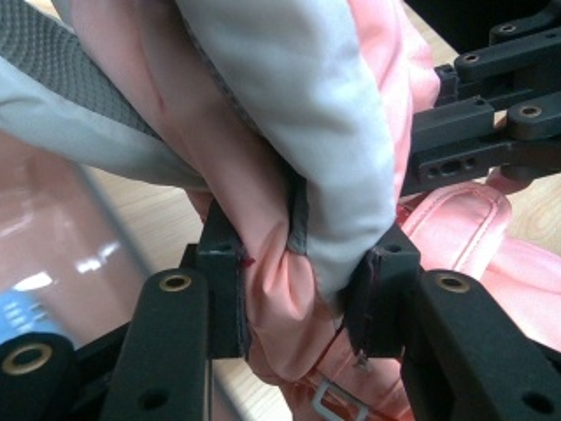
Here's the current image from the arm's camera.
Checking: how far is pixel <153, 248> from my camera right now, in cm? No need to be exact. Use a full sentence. In this image, the depth of pixel <153, 248> is roughly 27 centimeters.
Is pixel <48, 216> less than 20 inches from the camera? yep
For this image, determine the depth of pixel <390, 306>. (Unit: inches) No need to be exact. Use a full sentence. From the lens, pixel <390, 306> is about 3 inches away.
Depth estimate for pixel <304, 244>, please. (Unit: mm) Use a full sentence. Looking through the camera, pixel <304, 244> is about 81 millimeters away.
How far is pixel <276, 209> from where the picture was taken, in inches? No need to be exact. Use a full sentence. The camera is separated from pixel <276, 209> by 3 inches.
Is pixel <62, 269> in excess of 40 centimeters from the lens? nope
